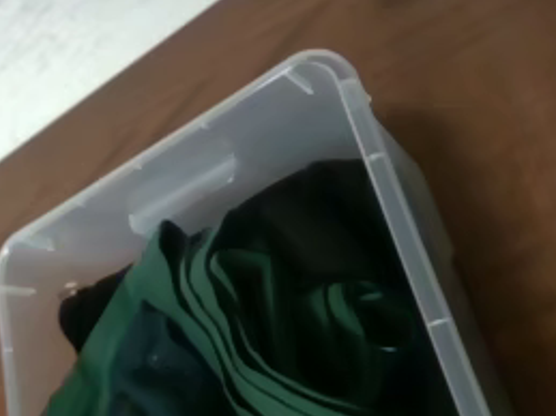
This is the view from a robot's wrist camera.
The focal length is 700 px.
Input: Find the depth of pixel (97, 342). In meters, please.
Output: 0.391 metres.
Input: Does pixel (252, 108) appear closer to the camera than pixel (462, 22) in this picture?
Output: Yes.
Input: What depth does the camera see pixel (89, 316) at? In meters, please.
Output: 0.449 metres.
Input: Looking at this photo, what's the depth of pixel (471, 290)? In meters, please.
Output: 0.419 metres.
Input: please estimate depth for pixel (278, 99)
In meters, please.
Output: 0.377 metres.
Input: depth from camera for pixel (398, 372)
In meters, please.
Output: 0.341 metres.
